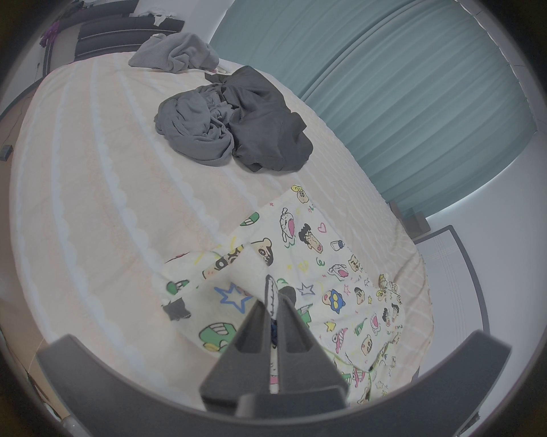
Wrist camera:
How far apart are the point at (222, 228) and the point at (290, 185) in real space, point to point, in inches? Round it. 7
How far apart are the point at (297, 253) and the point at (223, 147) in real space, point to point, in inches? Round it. 8
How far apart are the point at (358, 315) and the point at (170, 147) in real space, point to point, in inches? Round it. 18
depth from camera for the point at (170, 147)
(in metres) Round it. 0.19
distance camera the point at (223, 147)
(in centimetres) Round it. 20
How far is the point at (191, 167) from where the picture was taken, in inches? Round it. 8
